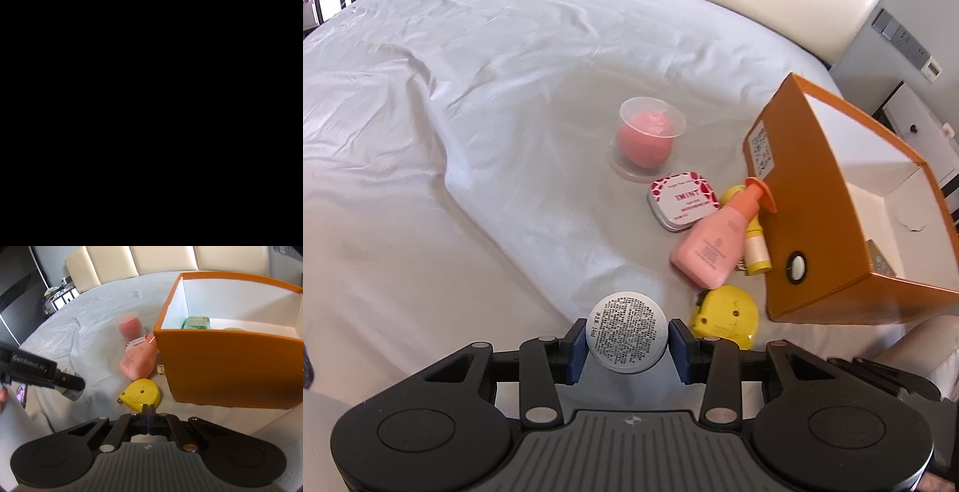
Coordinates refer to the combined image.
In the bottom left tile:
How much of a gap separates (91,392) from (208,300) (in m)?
0.30

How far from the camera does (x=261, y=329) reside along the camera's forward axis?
0.752 feet

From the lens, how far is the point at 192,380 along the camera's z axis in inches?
5.62

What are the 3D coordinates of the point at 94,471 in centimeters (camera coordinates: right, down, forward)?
(-1.9, 3.6, 3.9)

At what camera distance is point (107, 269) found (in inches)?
38.65

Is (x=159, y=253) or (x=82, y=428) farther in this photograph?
(x=159, y=253)

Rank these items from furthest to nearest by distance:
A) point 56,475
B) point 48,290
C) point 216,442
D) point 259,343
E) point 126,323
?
1. point 48,290
2. point 126,323
3. point 259,343
4. point 216,442
5. point 56,475

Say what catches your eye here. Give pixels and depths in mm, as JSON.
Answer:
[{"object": "green packet", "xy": [197, 322], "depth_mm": 224}, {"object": "cream headboard", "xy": [151, 259], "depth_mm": 769}, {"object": "yellow tape measure", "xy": [140, 395], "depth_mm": 197}, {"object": "orange box", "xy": [227, 368], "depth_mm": 114}]

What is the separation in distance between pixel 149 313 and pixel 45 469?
0.42 metres

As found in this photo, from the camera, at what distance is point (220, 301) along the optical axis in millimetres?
248

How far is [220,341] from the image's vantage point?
0.10 m

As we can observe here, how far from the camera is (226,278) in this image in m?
0.20

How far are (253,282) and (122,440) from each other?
327mm

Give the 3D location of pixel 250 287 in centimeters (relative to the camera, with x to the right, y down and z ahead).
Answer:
(20.4, -17.1, 19.2)

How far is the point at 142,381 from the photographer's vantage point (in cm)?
21.1

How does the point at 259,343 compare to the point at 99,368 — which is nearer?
the point at 259,343

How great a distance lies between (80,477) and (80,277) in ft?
5.67

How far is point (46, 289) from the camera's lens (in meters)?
1.53
